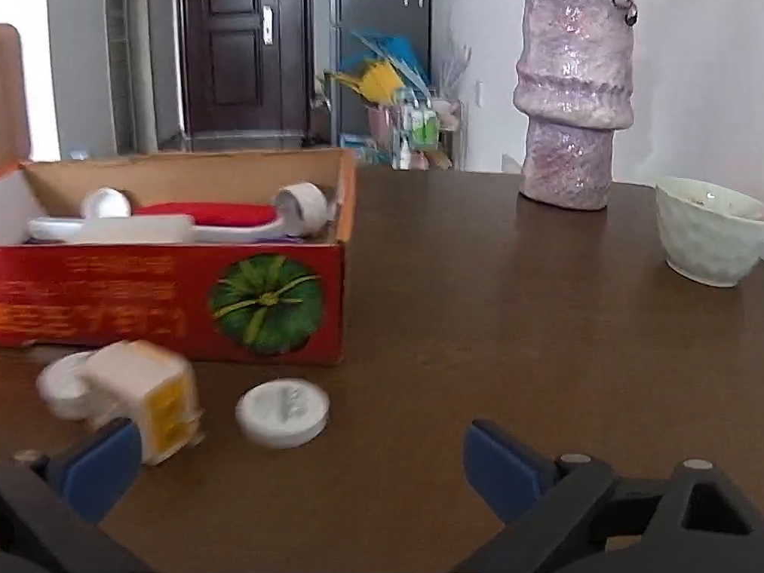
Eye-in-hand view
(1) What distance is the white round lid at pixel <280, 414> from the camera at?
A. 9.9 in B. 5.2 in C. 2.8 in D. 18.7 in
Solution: A. 9.9 in
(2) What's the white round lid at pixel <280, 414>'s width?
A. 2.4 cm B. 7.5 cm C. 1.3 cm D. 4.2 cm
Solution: D. 4.2 cm
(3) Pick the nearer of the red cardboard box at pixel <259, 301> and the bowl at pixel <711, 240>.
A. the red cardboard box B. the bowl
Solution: A. the red cardboard box
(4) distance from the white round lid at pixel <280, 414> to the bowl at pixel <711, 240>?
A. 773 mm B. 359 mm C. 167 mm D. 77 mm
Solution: B. 359 mm
